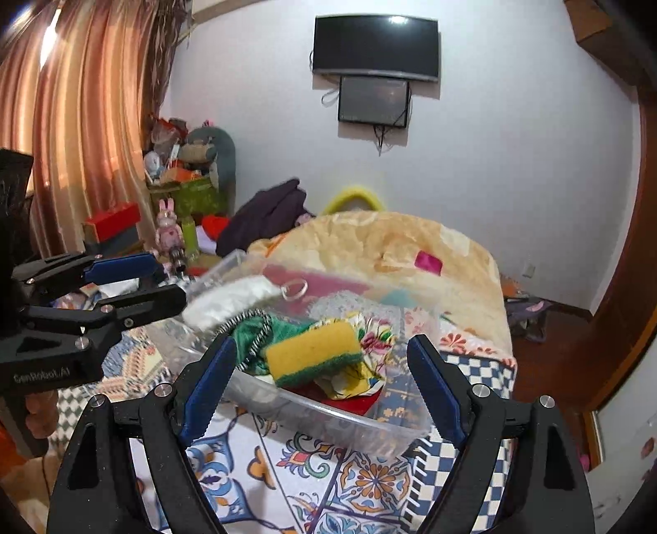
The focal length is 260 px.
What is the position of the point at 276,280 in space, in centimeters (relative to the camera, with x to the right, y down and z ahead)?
(-6.4, 1.6, 31.4)

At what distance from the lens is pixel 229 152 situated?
1.541 m

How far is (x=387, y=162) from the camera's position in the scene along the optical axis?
1.397m

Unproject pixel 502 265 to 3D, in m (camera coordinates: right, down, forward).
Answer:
(1.167, -0.014, 1.433)

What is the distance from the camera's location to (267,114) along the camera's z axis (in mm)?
1446

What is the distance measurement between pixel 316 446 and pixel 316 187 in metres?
1.570

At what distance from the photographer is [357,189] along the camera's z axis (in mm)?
1514

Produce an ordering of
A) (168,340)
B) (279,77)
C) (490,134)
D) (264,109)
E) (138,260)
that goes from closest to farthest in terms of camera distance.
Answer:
(138,260), (168,340), (490,134), (279,77), (264,109)

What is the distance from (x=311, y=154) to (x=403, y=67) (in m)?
0.798

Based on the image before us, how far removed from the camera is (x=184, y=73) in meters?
1.392

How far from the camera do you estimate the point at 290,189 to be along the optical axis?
1.018m

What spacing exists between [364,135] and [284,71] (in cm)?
68.6

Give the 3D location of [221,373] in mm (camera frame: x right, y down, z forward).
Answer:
(-42, 42, 89)

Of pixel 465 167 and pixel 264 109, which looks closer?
pixel 465 167

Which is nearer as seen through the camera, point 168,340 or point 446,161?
point 168,340

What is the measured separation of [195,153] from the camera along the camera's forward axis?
1489 millimetres

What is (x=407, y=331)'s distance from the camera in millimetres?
284

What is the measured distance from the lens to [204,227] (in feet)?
3.722

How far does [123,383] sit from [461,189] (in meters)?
1.632

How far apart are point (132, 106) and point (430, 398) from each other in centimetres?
216.8

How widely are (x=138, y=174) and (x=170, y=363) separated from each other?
1776 mm

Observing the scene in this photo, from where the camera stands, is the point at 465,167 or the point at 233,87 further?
the point at 233,87

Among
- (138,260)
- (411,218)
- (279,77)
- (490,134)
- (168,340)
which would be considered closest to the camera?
(138,260)
